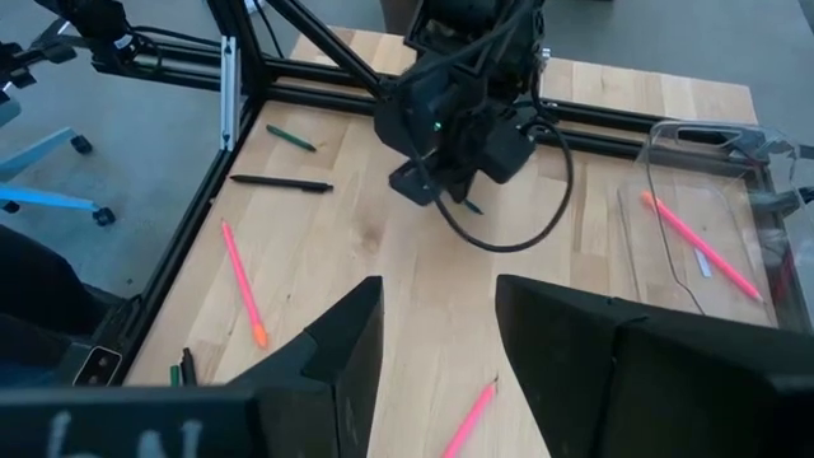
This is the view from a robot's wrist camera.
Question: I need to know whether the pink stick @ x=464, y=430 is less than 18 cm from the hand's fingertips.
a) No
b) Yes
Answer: a)

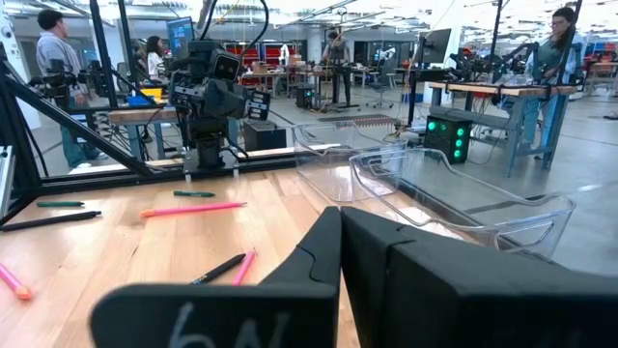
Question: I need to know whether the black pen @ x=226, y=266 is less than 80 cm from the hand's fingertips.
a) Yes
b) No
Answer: a)

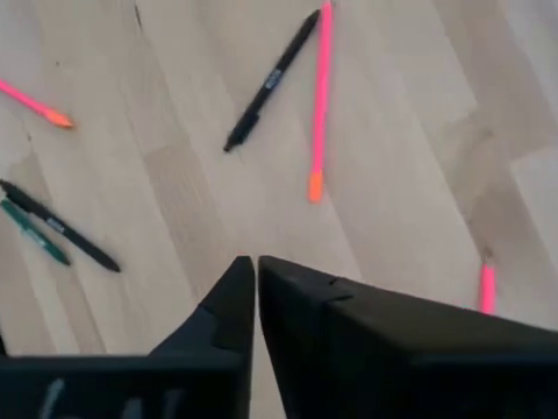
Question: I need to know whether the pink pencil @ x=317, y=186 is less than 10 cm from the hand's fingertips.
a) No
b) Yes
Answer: a)

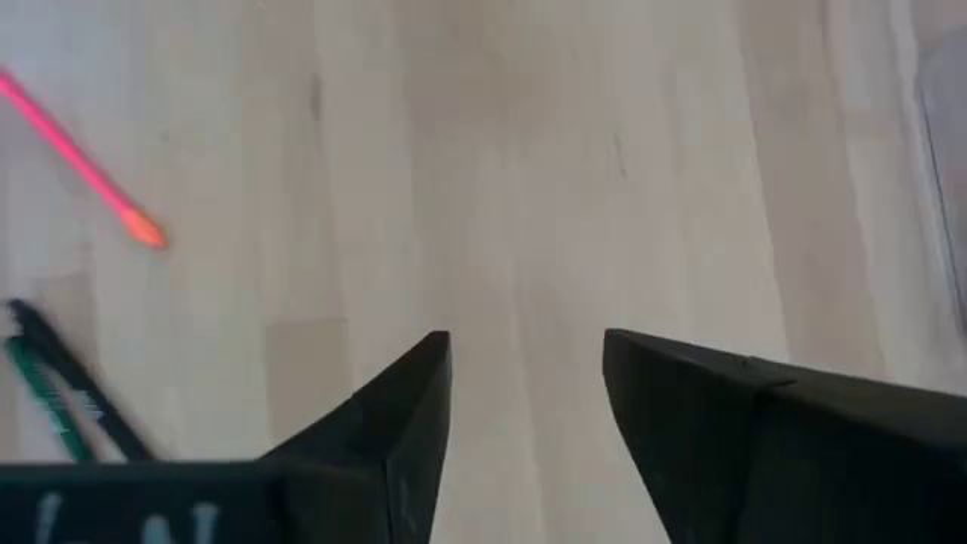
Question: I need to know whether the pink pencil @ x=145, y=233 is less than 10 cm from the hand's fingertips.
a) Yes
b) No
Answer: b)

